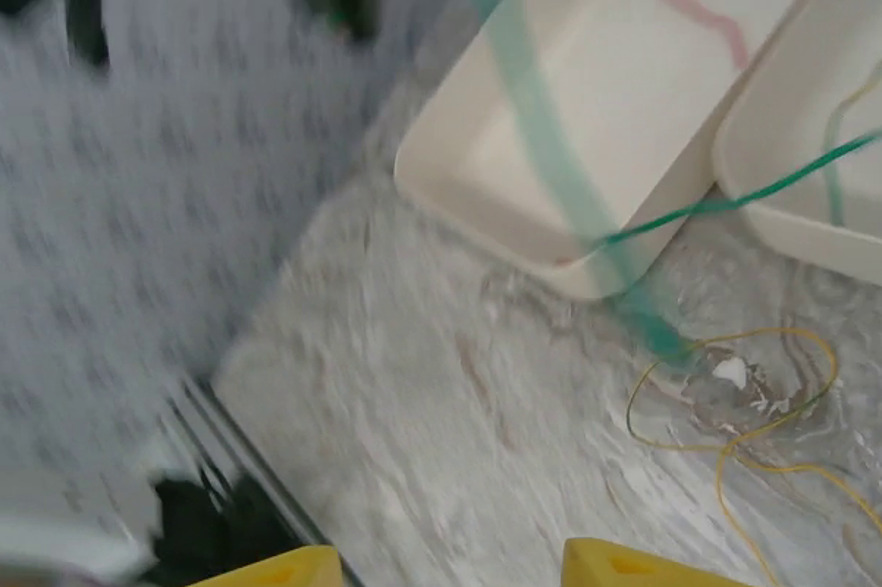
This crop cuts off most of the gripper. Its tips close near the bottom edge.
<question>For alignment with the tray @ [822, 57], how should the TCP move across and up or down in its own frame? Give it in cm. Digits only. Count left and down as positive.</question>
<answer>(-24.5, -8.7)</answer>
